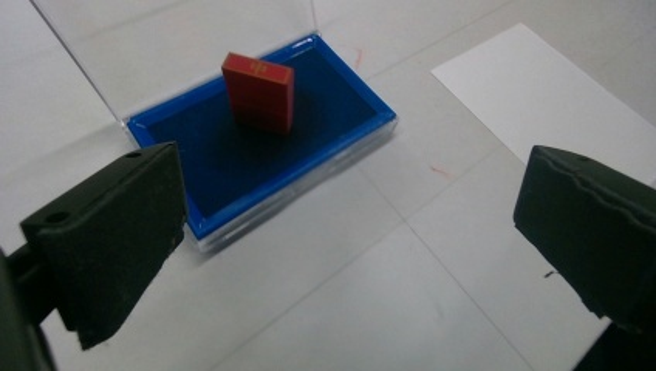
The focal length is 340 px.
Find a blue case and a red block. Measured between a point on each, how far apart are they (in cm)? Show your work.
Blue case: at (223, 175), depth ~ 17.7 cm
Red block: at (259, 91), depth ~ 16.6 cm
Difference in the image plane ~ 4.6 cm
Depth difference = 17.7 - 16.6 = 1.1 cm
Straight-line distance = sqrt(difference in the image plane**2 + depth difference**2) = sqrt(4.6**2 + 1.1**2) = 4.7 cm
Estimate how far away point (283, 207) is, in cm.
18.8
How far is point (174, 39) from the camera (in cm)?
23.5
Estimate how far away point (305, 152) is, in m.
0.188
